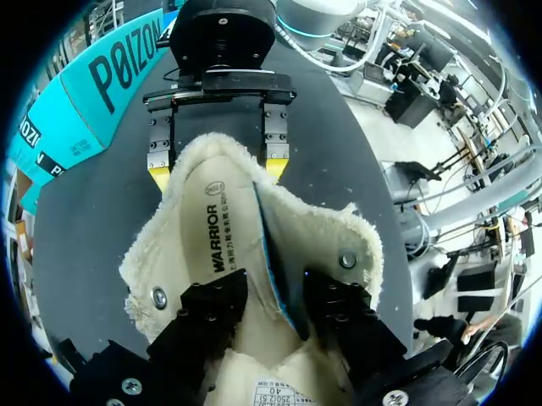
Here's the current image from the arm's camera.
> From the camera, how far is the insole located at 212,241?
123 millimeters.
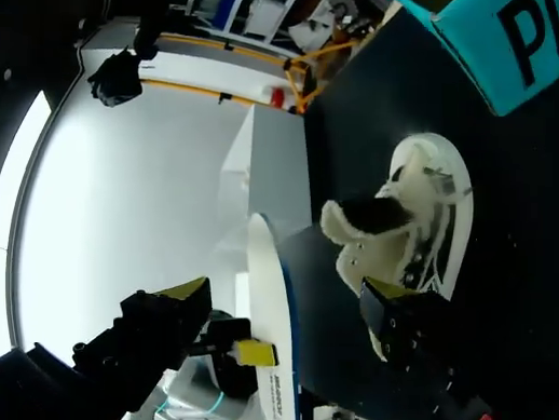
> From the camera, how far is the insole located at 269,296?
178 millimeters.
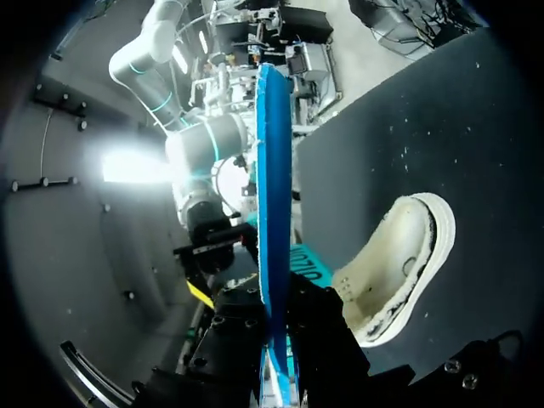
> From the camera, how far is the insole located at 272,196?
67 millimeters.
